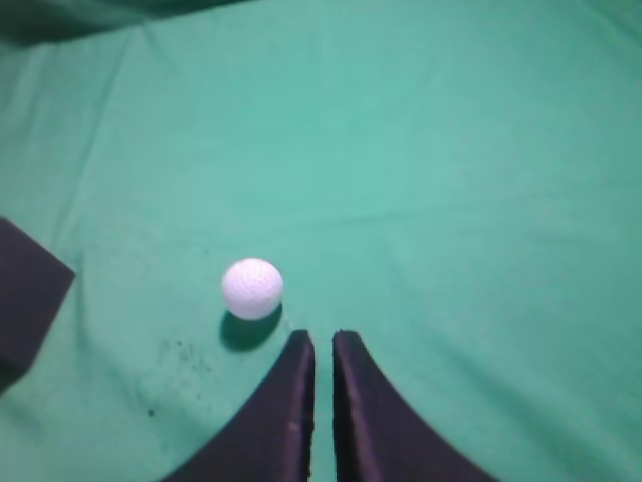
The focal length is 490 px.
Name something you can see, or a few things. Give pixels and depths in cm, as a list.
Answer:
- cube (25,291): 33.7 cm
- ball (252,287): 30.0 cm

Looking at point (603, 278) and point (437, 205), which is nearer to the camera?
point (603, 278)

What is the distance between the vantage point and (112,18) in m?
0.59

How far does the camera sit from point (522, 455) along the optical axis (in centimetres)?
25.2

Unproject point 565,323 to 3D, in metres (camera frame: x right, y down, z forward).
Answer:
(0.139, 0.058, 0.285)

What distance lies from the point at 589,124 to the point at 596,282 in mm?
133

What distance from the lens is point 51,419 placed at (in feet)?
1.03

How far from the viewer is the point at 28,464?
299 millimetres

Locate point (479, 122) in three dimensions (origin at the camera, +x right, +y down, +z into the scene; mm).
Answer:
(123, -79, 390)

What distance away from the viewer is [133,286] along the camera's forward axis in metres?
0.36

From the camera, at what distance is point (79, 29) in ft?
1.97

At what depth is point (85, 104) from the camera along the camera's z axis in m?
0.52

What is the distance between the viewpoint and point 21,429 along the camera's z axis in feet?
1.03

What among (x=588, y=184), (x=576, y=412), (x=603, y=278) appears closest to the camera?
(x=576, y=412)

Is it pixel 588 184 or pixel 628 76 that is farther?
pixel 628 76

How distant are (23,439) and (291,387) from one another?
306 mm

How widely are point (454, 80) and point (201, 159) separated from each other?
22.9 centimetres

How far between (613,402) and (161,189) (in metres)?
0.35
